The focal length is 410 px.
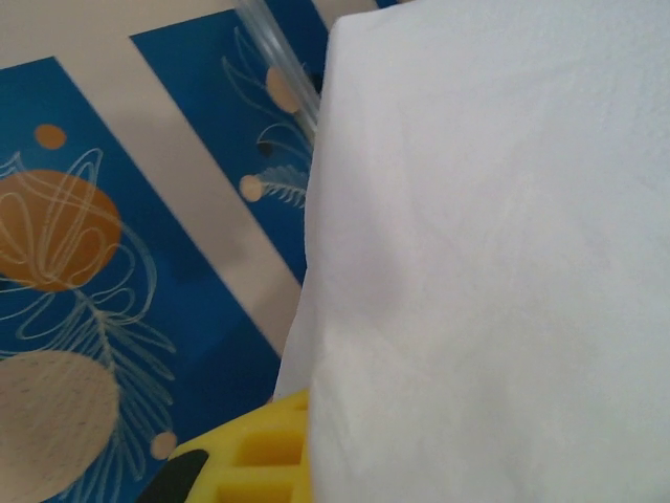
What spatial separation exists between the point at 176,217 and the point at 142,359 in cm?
22.3

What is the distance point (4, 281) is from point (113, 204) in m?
0.166

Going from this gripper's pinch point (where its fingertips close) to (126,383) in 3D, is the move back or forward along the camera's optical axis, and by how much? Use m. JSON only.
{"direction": "forward", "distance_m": 0.472}

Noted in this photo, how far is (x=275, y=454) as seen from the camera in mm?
74

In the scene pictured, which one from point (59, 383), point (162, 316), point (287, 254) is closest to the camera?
point (59, 383)

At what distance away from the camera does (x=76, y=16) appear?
2.018 ft

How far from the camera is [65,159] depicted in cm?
56.7

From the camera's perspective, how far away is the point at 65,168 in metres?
0.565

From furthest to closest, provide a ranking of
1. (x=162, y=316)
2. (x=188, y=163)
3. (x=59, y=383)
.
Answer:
(x=188, y=163) > (x=162, y=316) > (x=59, y=383)

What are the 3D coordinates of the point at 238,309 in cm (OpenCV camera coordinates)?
(-16.7, 10.0, 70.5)

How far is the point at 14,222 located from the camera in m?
0.514

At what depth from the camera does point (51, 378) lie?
1.669 ft

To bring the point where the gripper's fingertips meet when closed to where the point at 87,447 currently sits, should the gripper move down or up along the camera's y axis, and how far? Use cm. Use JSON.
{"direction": "down", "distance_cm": 21.7}

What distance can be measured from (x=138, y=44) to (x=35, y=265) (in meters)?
0.395

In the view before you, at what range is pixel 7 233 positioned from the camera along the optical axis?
1.666ft

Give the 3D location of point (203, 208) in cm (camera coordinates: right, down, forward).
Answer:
(-22.3, -7.2, 69.6)

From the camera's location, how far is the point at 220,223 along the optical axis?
71.2 cm

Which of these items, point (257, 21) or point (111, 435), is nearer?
point (111, 435)

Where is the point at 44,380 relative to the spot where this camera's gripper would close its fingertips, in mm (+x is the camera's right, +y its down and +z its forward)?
(-362, 126, 410)

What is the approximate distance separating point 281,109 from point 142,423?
628mm

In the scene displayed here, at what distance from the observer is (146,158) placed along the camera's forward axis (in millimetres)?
645

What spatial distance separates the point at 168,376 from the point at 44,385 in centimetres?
15.3

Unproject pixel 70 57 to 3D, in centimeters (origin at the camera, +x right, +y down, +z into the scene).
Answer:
(-38.9, -28.4, 59.8)

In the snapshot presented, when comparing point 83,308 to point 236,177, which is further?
point 236,177

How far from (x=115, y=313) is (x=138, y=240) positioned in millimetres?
112

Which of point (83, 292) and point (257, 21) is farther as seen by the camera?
point (257, 21)

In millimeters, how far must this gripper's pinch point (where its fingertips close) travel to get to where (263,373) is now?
659
